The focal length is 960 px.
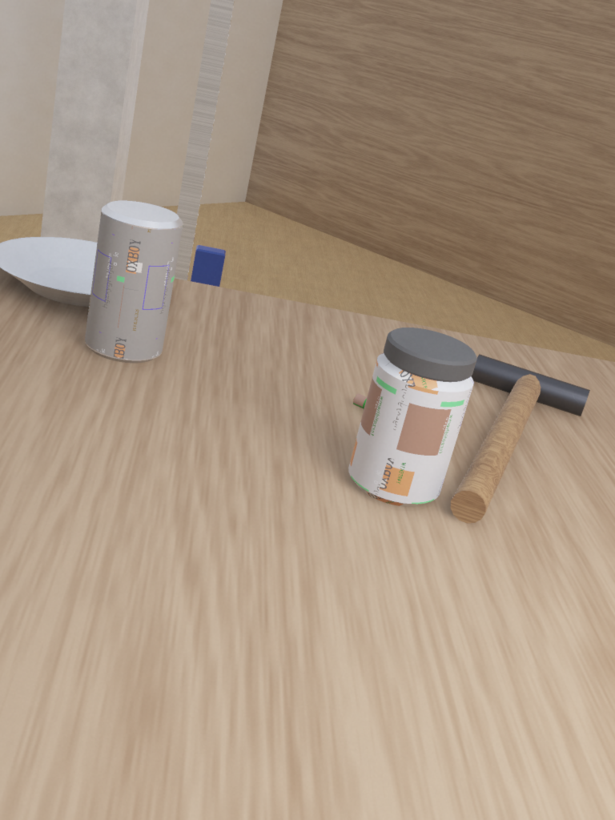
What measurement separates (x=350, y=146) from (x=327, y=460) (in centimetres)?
361.6

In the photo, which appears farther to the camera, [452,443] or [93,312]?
[93,312]

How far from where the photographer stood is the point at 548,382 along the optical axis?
91.5cm

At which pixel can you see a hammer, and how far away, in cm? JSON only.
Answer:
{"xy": [508, 428], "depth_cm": 78.4}

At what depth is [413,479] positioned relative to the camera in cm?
66.3

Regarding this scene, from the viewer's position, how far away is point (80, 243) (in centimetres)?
100.7

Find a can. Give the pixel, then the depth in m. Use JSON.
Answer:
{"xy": [132, 281], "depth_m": 0.771}

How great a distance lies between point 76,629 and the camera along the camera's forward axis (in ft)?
1.59

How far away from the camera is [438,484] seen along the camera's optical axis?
679 mm

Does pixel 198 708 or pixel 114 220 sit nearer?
pixel 198 708

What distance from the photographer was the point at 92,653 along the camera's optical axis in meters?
0.47

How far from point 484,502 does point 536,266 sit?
3.24 metres

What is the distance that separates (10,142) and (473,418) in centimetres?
294.5

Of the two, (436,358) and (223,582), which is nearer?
(223,582)

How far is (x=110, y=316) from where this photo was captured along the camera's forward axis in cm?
78.5

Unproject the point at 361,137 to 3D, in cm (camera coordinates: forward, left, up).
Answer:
(409.4, -23.0, 116.0)

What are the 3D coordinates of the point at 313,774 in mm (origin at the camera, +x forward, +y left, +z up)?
(431, -3, -163)

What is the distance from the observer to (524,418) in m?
0.83

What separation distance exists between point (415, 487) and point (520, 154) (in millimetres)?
3285
